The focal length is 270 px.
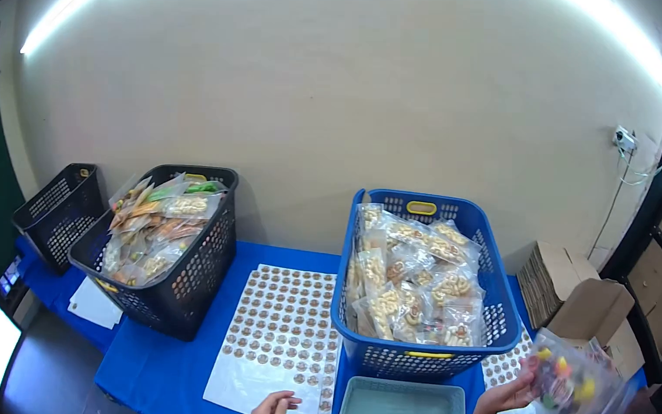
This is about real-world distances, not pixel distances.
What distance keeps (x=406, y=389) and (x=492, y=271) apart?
411 millimetres

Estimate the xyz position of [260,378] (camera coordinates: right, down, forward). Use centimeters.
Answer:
(-20.3, 47.9, 62.0)

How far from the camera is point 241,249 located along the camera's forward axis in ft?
3.64

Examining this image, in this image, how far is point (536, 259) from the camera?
85.4cm

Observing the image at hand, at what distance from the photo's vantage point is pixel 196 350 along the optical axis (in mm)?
681

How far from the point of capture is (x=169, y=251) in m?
0.64

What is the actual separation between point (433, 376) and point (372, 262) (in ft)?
1.17

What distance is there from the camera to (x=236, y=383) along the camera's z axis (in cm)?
58.7

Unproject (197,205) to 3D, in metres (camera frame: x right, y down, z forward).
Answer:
(-0.415, -0.009, 0.759)

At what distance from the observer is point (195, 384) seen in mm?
560

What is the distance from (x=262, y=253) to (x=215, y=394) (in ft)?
2.04

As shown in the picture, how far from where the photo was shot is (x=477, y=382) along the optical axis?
1.908ft

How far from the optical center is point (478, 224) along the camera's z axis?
0.80 metres

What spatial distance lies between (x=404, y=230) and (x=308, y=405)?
579mm

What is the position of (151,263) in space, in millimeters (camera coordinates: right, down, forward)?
(-512, 151, 623)

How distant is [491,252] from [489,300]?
0.493 feet

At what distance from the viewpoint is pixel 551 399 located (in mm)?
161
